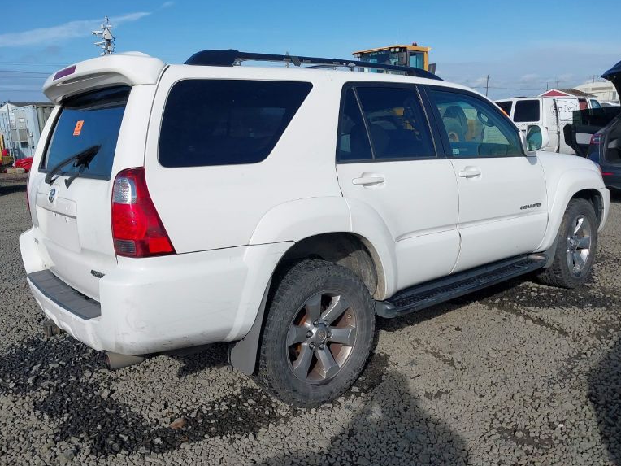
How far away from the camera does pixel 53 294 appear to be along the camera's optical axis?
10.2 feet

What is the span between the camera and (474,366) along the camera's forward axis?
3685 millimetres

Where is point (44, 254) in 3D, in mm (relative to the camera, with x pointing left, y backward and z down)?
(1713, -3481, 136)

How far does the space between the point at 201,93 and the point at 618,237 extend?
665 cm

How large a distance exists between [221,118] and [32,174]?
1803 millimetres

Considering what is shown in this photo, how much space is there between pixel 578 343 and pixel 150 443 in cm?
302

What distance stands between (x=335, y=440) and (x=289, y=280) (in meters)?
0.87

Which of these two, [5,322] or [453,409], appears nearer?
[453,409]

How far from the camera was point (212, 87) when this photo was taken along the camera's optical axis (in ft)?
9.25

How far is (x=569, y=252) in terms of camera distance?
16.7 feet

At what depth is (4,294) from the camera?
5236 mm

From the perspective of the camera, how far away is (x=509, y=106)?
52.1 ft

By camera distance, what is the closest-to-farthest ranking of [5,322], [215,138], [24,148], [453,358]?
[215,138]
[453,358]
[5,322]
[24,148]

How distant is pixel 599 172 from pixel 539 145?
1241 millimetres

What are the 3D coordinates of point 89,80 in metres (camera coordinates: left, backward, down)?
(1.20, -2.94, -0.83)

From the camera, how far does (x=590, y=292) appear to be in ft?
16.8

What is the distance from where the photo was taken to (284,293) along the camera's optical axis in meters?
2.96

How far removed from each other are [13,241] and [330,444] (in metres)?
6.57

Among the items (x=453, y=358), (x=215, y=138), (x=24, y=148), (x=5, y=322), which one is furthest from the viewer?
(x=24, y=148)

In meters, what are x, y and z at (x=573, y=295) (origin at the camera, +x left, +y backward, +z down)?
(-2.40, -5.05, 0.57)

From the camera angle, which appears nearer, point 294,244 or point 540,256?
point 294,244

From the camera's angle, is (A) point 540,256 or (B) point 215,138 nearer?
(B) point 215,138

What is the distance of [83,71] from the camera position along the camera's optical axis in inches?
113
